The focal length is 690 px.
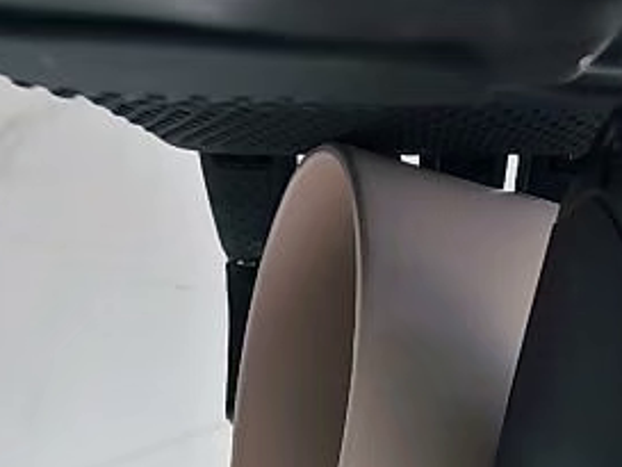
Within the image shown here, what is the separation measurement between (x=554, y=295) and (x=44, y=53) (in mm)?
56

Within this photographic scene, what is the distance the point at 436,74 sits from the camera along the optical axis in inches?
2.50

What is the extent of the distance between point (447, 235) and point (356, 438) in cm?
3.2

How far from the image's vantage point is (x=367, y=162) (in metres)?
0.106

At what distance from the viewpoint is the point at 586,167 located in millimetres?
68

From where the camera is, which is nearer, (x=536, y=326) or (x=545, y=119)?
(x=536, y=326)

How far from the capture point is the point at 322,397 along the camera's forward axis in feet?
0.493

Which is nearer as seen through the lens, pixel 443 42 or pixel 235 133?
pixel 443 42

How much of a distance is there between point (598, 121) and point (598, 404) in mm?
52

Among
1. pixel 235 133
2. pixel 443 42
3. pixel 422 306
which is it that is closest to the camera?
pixel 443 42

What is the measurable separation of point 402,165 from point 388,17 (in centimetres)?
5.3

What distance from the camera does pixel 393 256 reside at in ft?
0.312

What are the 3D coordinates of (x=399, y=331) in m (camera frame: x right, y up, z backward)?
(0.012, -0.013, -0.092)

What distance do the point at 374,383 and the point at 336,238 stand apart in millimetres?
49

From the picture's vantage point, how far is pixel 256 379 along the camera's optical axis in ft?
0.498

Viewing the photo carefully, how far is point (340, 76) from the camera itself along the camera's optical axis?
0.067m

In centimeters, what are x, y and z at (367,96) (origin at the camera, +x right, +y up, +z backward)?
(0.6, 1.4, -7.1)

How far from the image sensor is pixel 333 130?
0.367ft

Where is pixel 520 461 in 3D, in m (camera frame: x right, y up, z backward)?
(0.024, -0.027, -0.076)

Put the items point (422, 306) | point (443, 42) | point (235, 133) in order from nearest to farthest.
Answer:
point (443, 42)
point (422, 306)
point (235, 133)

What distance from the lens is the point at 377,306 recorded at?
0.303 ft

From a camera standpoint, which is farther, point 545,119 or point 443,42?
point 545,119
